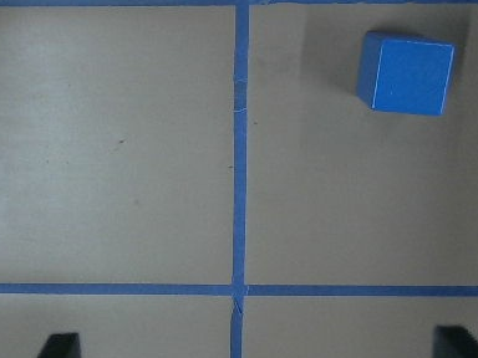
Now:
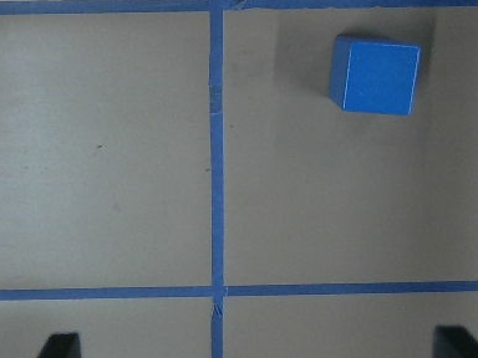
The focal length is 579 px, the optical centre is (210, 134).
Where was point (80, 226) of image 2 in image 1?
[100, 222]
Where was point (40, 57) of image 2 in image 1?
[63, 50]
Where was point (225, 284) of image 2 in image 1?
[246, 283]
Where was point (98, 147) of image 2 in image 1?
[120, 142]
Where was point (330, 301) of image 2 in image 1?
[353, 303]
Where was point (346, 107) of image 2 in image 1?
[375, 106]
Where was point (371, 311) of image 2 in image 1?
[395, 314]
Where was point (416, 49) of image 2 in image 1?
[450, 47]
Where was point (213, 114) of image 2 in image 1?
[237, 111]
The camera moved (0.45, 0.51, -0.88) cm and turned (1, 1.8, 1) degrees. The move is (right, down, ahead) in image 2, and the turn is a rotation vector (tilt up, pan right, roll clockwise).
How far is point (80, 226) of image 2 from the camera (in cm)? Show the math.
Match in image 1: (100, 222)
Lens distortion: small
Corrected for the turn = (100, 222) rotated by (-1, -1.8, -1) degrees = (82, 235)
Disparity in y = 235 − 226 = 9 px, too small to triangulate
Estimated depth ≈ 47.9 cm
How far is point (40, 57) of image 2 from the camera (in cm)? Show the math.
Match in image 1: (63, 50)
Lens distortion: small
Corrected for the turn = (63, 50) rotated by (-1, -1.8, -1) degrees = (42, 62)
Disparity in y = 62 − 57 = 5 px, too small to triangulate
Estimated depth ≈ 44.6 cm
